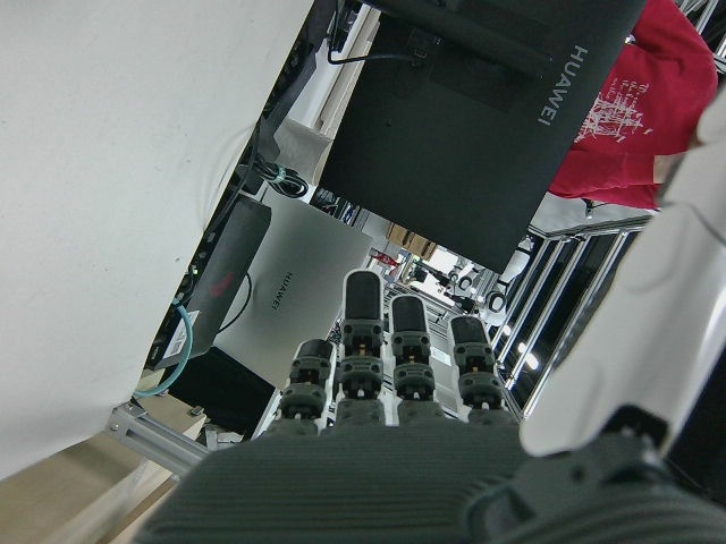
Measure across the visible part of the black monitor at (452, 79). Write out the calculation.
Actual size ≈ 30.4 cm
Endpoints: (373, 41), (573, 137)
Apparent size = √((573 − 373)² + (137 − 41)²) = 222 px
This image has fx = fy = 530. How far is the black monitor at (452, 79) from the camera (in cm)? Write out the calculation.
Distance from the camera = focal length × actual size ÷ apparent size = 530 × 30.4 ÷ 222 = 72.6 cm
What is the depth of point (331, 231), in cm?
86.5
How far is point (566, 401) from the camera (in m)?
0.08
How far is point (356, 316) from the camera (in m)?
0.20
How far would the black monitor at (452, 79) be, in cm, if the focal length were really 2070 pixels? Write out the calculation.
Distance from the camera = focal length × actual size ÷ apparent size = 2070 × 30.4 ÷ 222 = 283.5 cm
